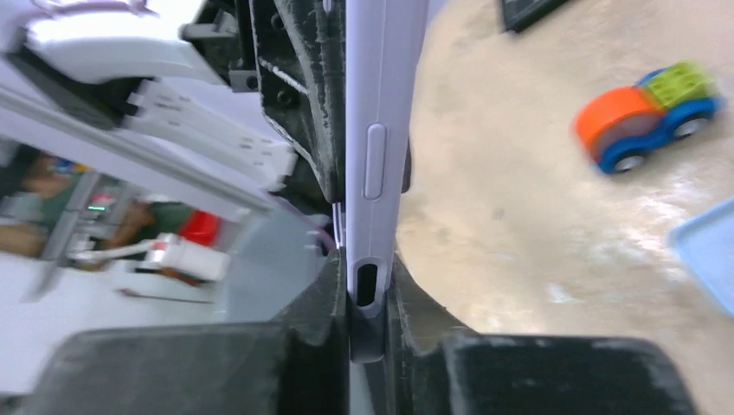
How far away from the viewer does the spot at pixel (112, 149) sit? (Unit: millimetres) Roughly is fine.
About 761 mm

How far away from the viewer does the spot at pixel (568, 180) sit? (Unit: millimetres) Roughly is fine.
About 370 mm

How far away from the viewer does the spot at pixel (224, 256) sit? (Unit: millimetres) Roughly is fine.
About 1007 mm

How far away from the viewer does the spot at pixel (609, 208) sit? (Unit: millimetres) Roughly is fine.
About 329 mm

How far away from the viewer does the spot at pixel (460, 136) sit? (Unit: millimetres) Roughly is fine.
About 512 mm

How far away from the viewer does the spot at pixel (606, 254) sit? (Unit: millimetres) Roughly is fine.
About 318 mm

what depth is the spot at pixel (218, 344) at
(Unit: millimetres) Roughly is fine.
About 40 mm

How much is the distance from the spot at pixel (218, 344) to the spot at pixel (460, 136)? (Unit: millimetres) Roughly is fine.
About 504 mm

